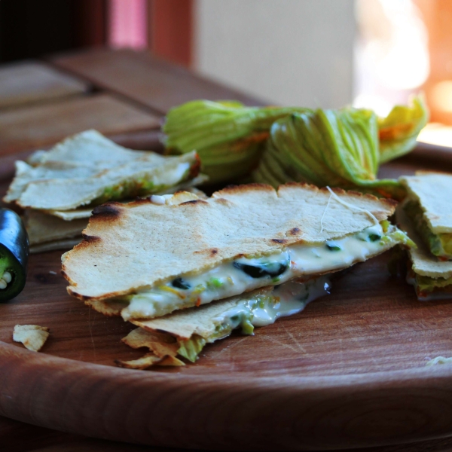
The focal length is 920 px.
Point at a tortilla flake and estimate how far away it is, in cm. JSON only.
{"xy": [156, 349], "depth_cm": 31.1}
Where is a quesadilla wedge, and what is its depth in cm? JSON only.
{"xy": [221, 246], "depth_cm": 33.9}
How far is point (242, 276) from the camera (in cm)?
33.3
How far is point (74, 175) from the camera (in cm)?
43.0
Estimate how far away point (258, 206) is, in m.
0.378
